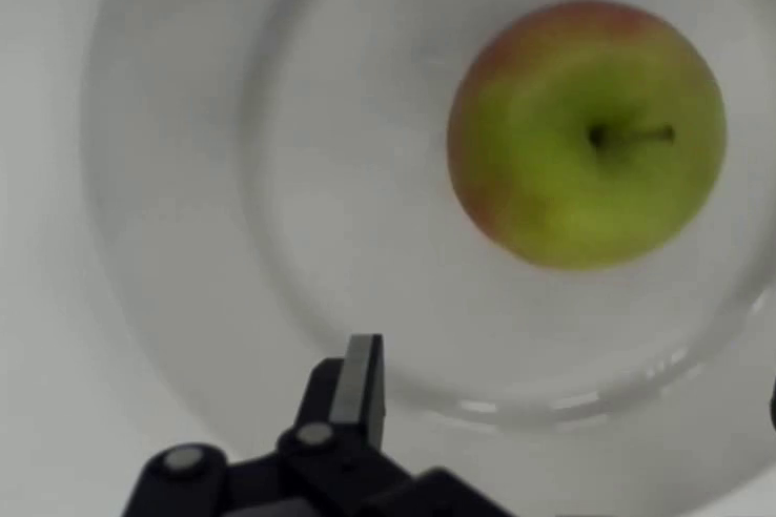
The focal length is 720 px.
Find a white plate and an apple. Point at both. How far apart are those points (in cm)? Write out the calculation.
White plate: pixel (302, 14), depth: about 20.5 cm
Apple: pixel (587, 114), depth: about 17.9 cm
Difference across the image: about 8.3 cm
Depth difference = 20.5 - 17.9 = 2.6 cm
Straight-line distance = sqrt(difference across the image^2 + depth difference^2) = sqrt(8.3^2 + 2.6^2) = 8.7 cm
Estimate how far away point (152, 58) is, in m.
0.20
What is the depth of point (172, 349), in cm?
21.7
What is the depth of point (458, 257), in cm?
22.9
